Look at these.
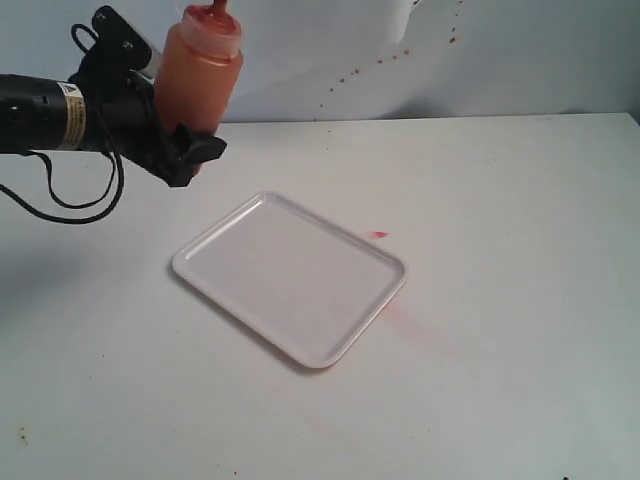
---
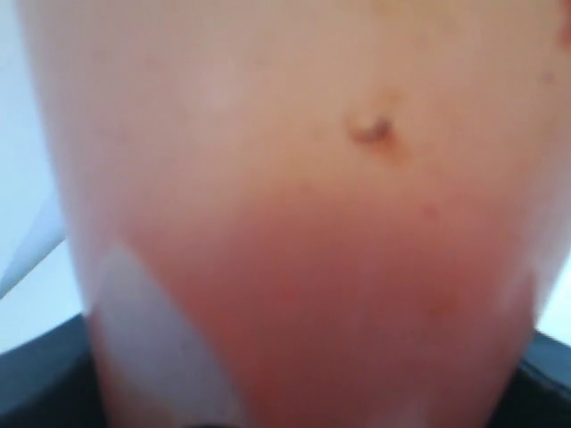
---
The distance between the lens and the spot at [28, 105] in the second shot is 13 inches.
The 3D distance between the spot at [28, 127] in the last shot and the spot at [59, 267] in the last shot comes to 5 inches.
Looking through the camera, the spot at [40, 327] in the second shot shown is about 14 inches away.
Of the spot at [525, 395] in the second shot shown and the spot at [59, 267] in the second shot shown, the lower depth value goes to the spot at [525, 395] in the second shot shown.
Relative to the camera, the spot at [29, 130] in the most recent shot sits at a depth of 13 inches.
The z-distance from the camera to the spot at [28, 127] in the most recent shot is 13 inches.
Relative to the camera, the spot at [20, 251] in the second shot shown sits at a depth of 15 inches.
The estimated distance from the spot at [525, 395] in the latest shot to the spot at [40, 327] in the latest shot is 15 inches.
